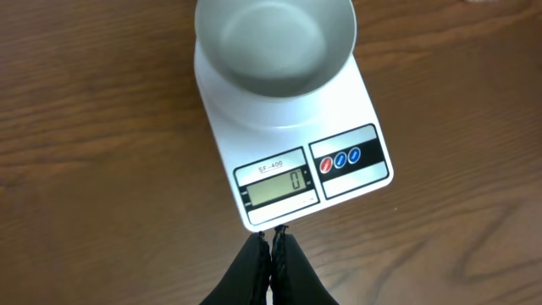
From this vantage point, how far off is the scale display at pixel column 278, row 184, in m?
0.25 metres

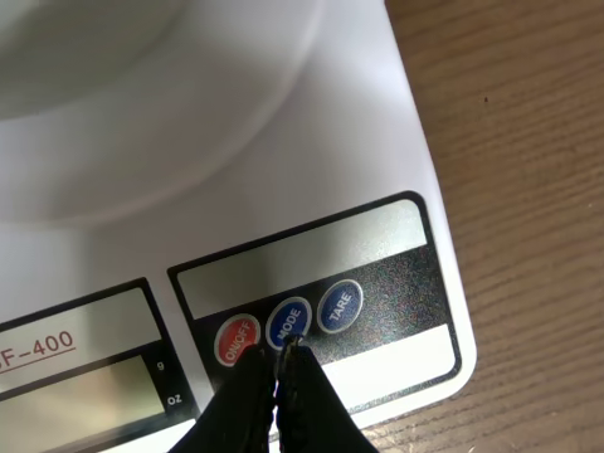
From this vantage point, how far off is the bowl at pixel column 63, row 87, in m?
0.09 metres

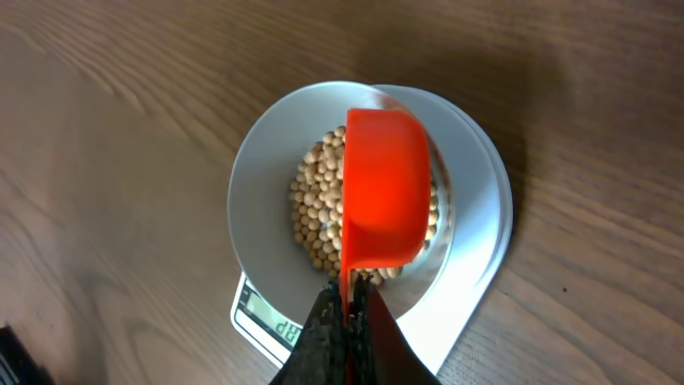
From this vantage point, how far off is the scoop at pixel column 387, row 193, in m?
0.10 metres

